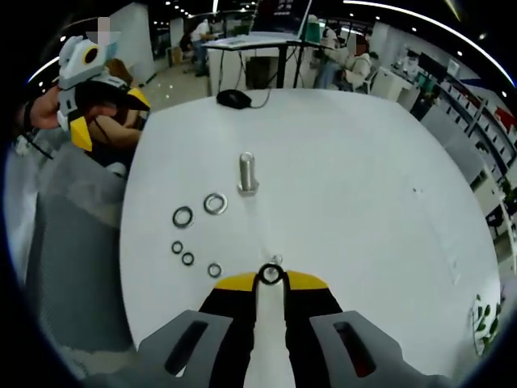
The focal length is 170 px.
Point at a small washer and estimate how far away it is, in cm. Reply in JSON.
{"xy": [216, 196], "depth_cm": 25.6}
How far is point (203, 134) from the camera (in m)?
0.343
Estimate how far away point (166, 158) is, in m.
0.302
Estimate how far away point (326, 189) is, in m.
0.274
